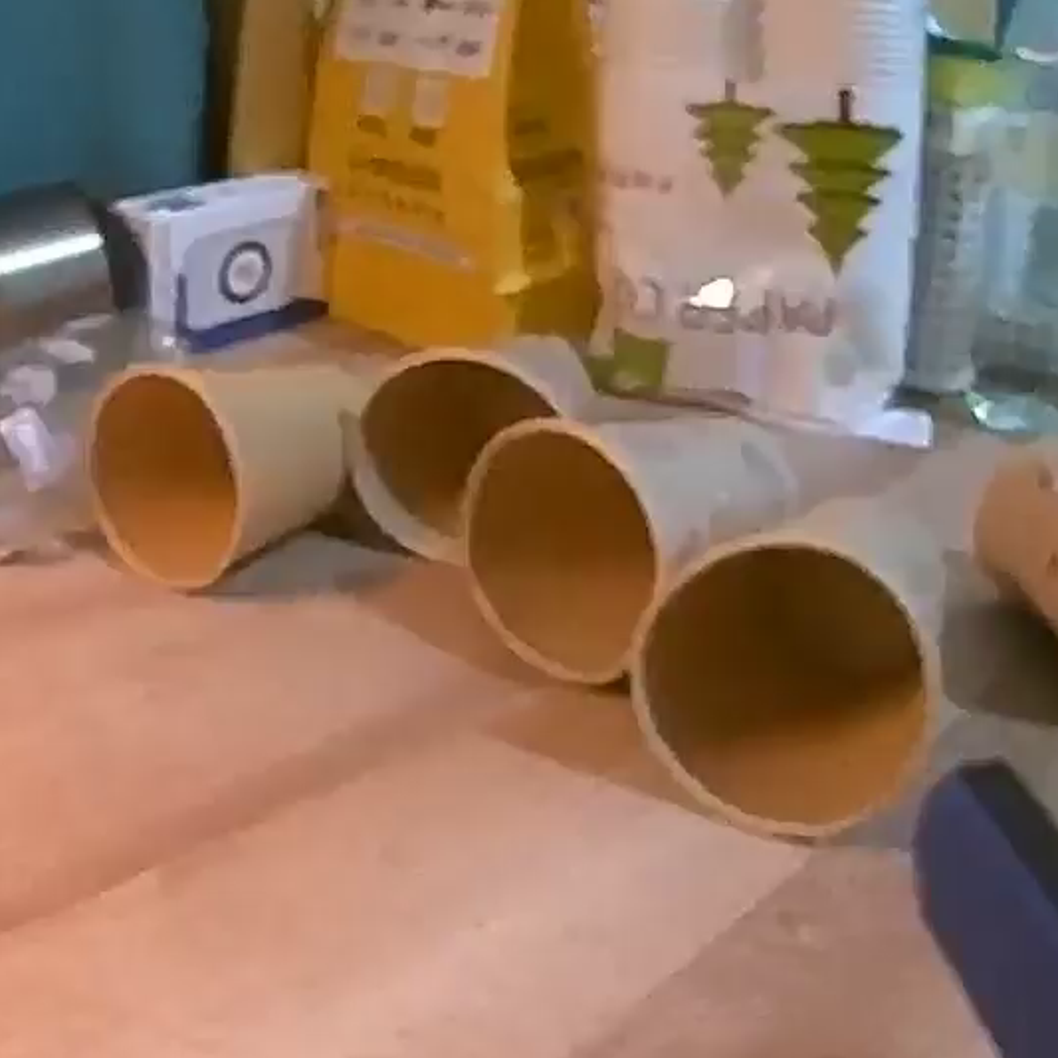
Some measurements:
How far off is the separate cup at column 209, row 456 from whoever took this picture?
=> I'd say 38.5 cm.
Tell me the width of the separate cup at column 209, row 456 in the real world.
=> 8.2 cm
